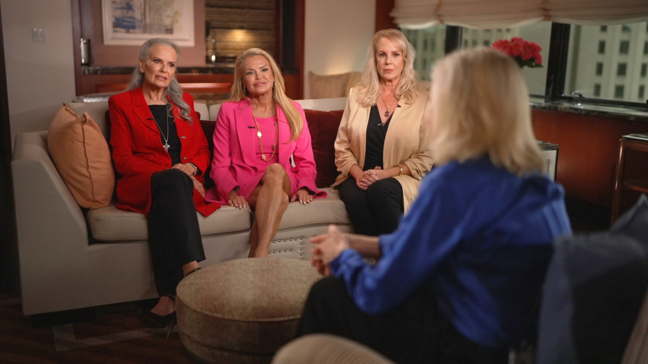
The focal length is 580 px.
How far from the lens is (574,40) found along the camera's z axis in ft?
14.2

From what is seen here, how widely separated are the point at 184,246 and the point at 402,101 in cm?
133

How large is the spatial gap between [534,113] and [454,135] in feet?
11.4

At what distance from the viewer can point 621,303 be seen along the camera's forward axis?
3.81ft

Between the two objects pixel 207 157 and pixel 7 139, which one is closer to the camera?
pixel 207 157

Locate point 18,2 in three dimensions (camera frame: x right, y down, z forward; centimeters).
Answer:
(-249, -147, 470)

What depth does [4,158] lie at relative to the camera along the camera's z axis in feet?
15.8

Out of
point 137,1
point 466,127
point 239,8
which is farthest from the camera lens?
point 239,8

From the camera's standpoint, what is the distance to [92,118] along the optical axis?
9.13 ft

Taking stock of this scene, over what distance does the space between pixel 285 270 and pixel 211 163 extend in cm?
134

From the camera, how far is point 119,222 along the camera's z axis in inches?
98.6

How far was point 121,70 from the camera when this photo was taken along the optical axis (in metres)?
5.47

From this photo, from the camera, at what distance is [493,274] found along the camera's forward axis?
115 centimetres

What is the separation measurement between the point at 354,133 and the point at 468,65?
72.4 inches

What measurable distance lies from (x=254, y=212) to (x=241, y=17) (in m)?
5.72

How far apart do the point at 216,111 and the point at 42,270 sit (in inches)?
49.2

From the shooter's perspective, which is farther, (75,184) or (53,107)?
(53,107)

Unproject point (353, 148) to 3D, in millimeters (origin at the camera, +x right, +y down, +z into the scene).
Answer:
(155, -178, 3051)

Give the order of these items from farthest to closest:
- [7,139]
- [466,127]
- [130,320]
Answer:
[7,139]
[130,320]
[466,127]

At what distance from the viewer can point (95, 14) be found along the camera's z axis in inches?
224

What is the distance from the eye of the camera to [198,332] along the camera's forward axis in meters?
1.56

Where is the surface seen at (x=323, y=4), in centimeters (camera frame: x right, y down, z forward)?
(-1, -181, 591)

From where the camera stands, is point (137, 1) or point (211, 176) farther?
point (137, 1)
